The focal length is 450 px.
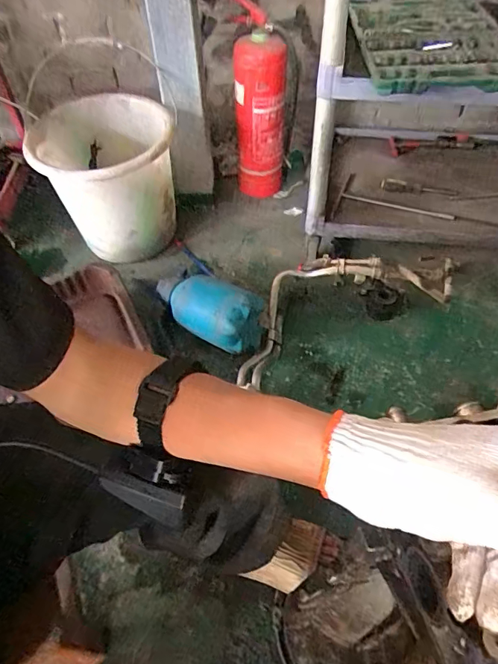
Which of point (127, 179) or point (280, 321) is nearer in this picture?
point (127, 179)

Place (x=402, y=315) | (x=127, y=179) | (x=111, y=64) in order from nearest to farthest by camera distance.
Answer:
1. (x=127, y=179)
2. (x=402, y=315)
3. (x=111, y=64)

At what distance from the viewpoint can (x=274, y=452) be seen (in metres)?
0.27

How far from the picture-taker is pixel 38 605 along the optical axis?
442 mm

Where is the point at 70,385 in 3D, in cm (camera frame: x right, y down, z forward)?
(-12.9, 3.9, 32.6)

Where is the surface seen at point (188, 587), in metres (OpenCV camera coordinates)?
(-0.099, 0.422, 0.746)

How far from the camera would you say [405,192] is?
110.4 centimetres

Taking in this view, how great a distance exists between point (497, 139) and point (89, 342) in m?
1.28

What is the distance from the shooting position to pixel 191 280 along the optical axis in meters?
0.98

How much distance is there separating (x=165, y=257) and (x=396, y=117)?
0.77m

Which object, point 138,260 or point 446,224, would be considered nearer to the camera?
point 446,224

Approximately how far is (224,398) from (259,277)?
85.1 centimetres

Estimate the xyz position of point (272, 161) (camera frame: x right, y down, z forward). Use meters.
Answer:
(0.064, -0.464, 1.230)

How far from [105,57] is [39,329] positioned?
1.09 m

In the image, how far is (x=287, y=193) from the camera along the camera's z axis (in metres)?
1.32

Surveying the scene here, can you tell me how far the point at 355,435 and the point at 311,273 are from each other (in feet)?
2.66

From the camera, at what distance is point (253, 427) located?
26.9cm

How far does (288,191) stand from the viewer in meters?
1.31

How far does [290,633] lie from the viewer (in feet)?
2.18

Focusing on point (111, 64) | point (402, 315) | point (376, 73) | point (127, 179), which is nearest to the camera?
point (376, 73)

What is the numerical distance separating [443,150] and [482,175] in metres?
0.14

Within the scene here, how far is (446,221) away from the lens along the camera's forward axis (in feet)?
3.47
